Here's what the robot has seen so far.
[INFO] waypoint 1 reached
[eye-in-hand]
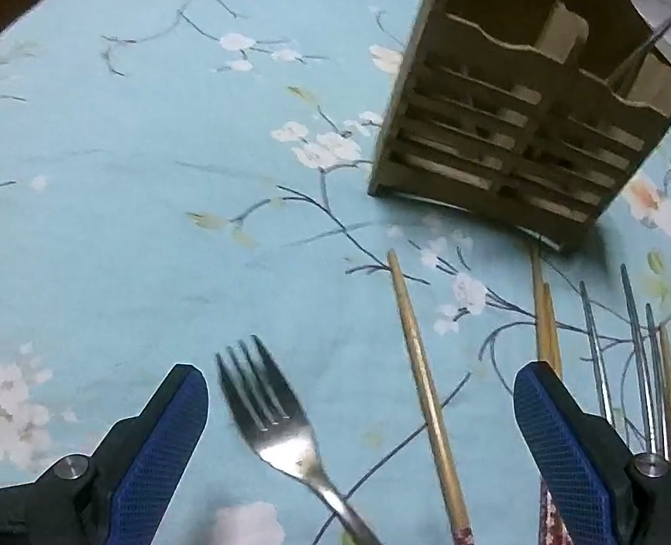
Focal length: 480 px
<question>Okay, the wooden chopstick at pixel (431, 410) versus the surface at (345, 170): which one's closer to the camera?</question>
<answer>wooden chopstick at pixel (431, 410)</answer>
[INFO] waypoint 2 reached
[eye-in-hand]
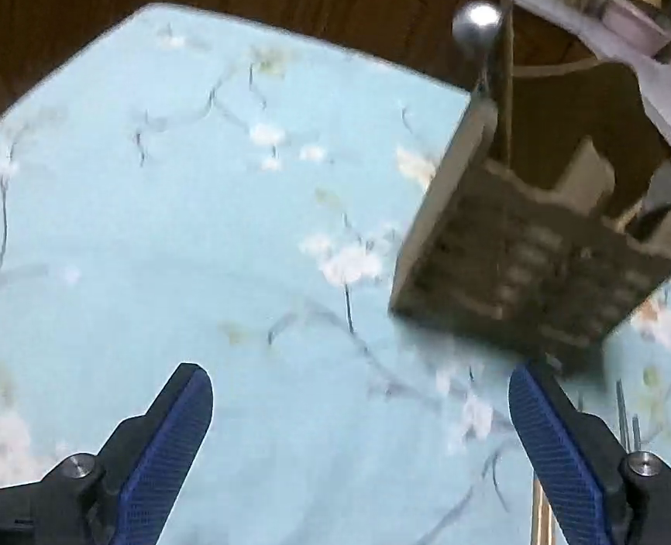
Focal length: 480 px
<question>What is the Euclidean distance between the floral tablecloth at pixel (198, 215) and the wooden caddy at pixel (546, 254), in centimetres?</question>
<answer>21.1</answer>
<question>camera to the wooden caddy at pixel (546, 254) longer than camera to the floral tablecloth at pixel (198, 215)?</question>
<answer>No</answer>
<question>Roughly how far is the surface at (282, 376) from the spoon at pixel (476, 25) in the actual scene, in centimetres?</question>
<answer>21.7</answer>
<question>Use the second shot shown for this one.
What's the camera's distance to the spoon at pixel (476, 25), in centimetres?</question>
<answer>22.9</answer>
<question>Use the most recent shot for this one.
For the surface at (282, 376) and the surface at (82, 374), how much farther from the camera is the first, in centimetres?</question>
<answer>3.5</answer>
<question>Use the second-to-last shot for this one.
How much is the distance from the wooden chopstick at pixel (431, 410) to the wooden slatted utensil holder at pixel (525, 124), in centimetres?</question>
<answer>15.0</answer>
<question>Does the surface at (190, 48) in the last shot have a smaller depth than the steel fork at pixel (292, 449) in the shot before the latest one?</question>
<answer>No</answer>
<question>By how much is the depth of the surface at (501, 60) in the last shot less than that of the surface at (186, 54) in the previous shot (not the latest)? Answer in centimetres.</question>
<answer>9.6</answer>
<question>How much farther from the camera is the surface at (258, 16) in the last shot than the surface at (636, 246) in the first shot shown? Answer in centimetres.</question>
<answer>90.9</answer>
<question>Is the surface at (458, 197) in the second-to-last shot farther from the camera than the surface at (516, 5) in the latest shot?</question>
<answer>No</answer>
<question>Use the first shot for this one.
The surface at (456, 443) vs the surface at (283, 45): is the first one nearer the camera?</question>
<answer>Yes</answer>
